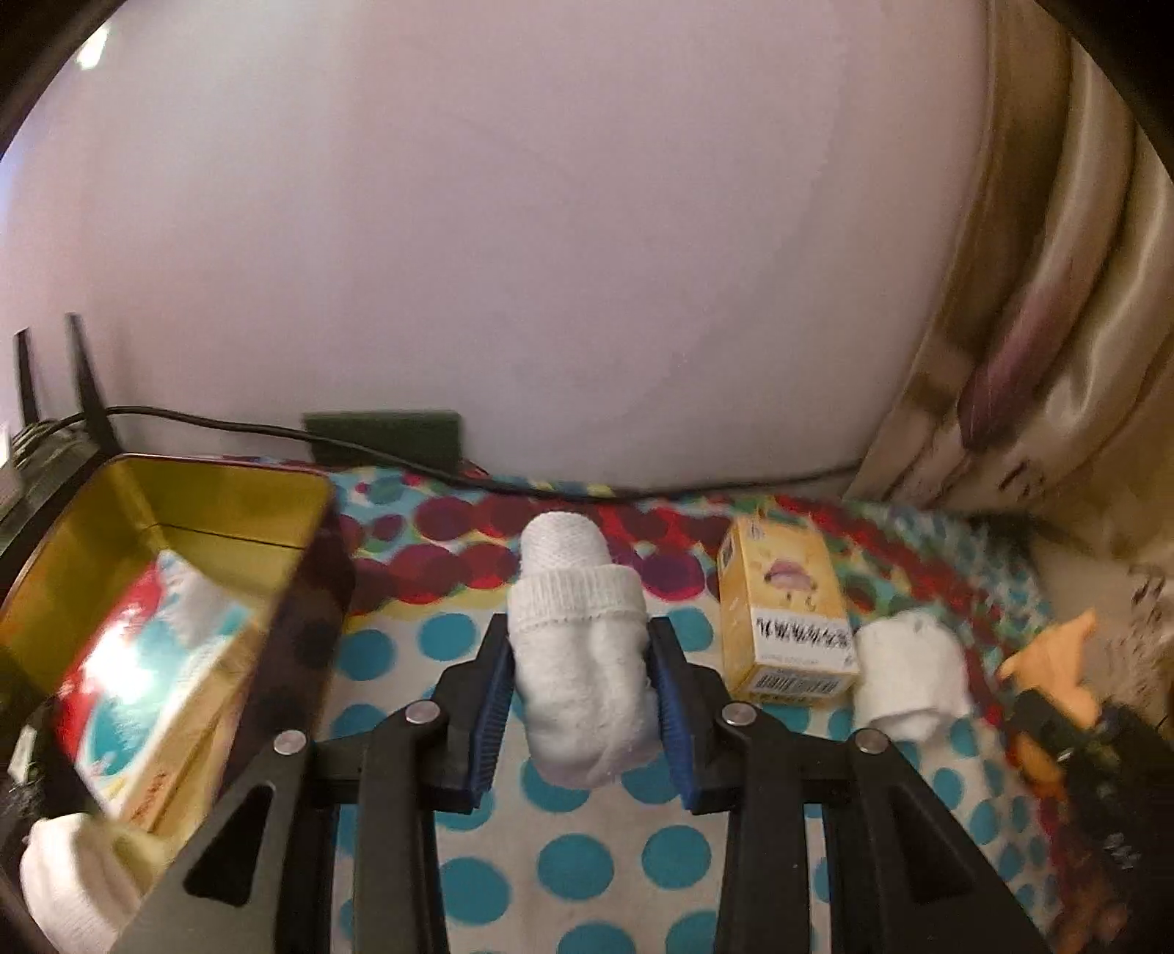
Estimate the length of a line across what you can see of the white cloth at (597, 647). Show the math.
Real size ≈ 3.2 cm
Opposite edges: (515, 656), (647, 642)
Apparent size = √((647 − 515)² + (656 − 642)²) = 133 px
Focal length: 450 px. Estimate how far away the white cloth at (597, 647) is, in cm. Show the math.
Depth = focal length × real size ÷ apparent size = 450 × 3.2 ÷ 133 = 10.8 cm
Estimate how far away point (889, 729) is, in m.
0.132
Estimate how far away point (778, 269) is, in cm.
19.7
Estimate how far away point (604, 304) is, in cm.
20.9
